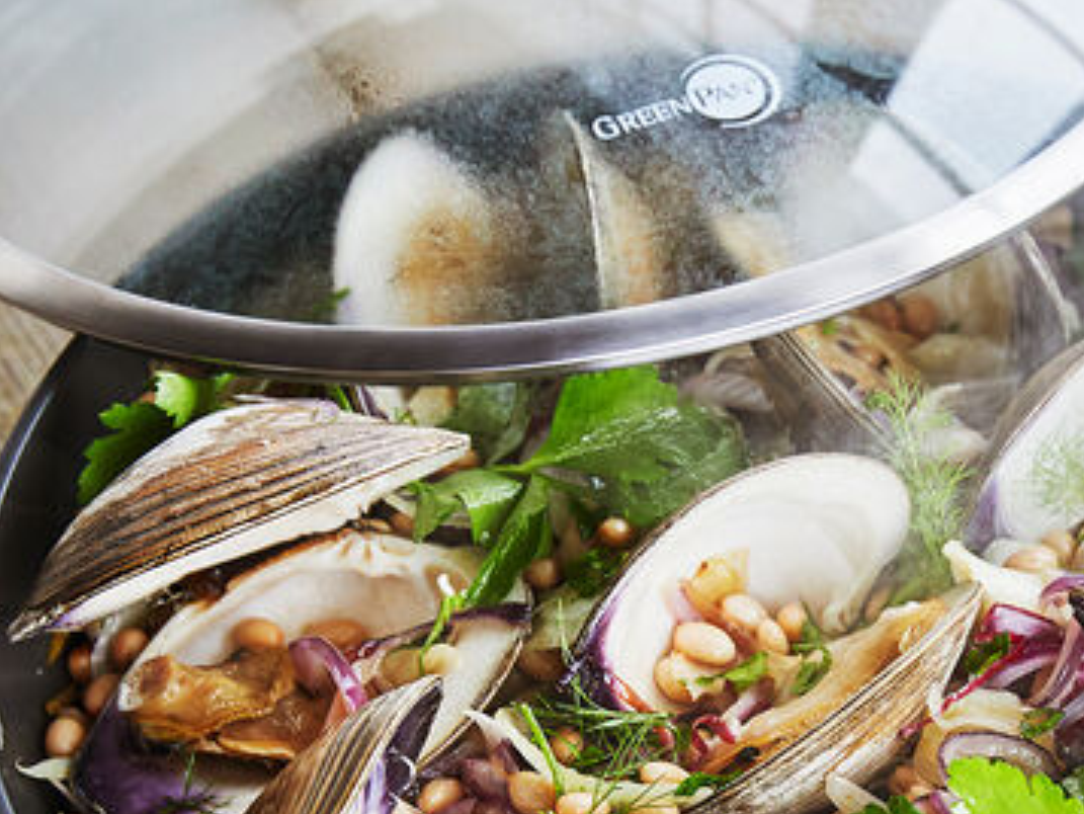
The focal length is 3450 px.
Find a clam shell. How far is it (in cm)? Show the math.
Location: (226, 502)
Edges: (13, 624), (463, 435)
Size in pixels = √((463 - 13)² + (624 - 435)²) = 488 px
True size ≈ 9.6 cm
Distance from the camera = focal length · true size / size in pixels = 3450 · 9.6 / 488 = 67.9 cm
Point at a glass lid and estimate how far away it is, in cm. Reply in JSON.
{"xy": [542, 41], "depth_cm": 67.4}
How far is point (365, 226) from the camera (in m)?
0.664
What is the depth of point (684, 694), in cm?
69.8
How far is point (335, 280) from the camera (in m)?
0.661
